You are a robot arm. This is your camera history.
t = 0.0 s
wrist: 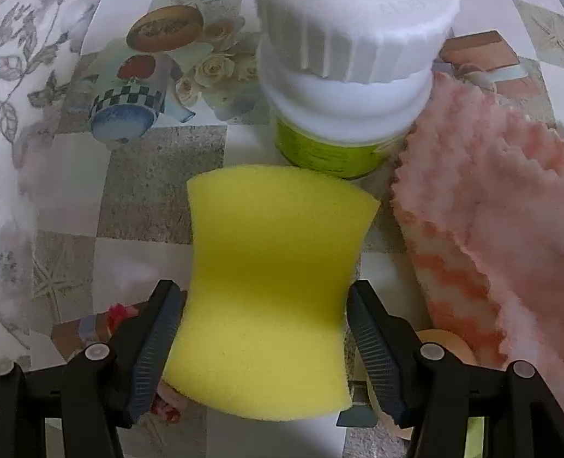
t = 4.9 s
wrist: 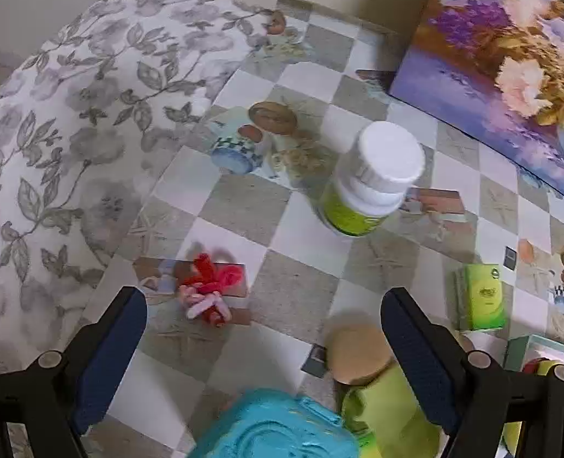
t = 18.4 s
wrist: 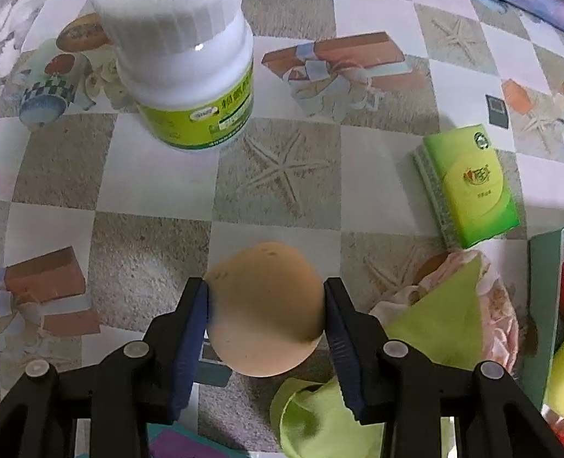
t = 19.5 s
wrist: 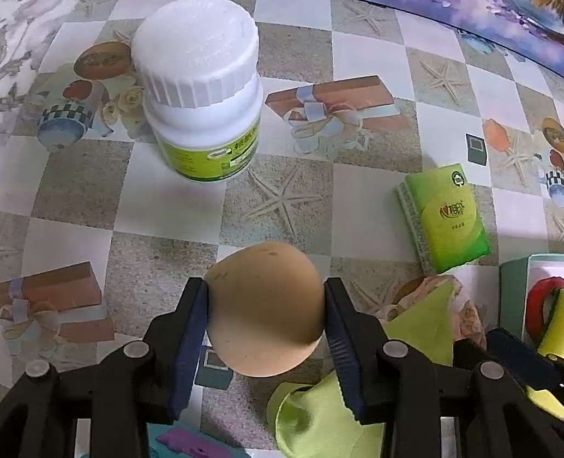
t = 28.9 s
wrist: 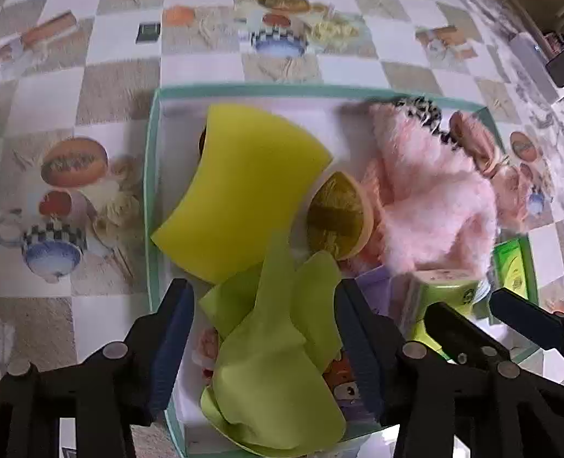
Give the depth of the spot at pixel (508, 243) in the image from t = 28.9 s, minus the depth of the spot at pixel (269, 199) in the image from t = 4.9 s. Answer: -7.1 cm
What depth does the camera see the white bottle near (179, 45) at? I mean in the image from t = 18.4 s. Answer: 8.9 cm
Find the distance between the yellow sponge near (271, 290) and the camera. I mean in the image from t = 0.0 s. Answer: 11.7 cm
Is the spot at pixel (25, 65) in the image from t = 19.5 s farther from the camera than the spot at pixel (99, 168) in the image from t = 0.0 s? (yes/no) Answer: yes
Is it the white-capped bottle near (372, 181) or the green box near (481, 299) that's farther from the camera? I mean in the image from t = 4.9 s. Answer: the green box
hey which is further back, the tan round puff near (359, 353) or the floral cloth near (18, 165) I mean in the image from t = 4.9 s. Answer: the floral cloth
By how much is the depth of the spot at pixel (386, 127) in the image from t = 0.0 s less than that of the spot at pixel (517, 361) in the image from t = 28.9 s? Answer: 12.2 cm
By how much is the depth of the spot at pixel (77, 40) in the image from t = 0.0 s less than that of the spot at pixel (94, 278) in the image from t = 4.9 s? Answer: 6.6 cm
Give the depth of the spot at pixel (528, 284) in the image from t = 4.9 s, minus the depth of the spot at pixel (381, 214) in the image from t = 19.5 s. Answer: 9.5 cm
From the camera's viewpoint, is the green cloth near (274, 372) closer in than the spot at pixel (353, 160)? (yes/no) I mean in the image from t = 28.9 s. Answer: yes
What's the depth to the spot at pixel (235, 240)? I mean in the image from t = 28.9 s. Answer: 17.5 cm
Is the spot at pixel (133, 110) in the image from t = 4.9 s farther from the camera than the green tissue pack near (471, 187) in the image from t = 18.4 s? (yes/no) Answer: yes
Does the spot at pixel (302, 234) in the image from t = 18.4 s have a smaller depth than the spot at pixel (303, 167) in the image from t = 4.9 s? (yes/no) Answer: yes
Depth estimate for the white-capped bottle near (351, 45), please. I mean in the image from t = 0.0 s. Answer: 5.9 cm
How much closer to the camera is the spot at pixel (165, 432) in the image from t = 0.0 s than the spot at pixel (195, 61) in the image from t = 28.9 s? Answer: 9.5 cm
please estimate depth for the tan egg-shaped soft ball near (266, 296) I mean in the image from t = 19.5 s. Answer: 11.1 cm
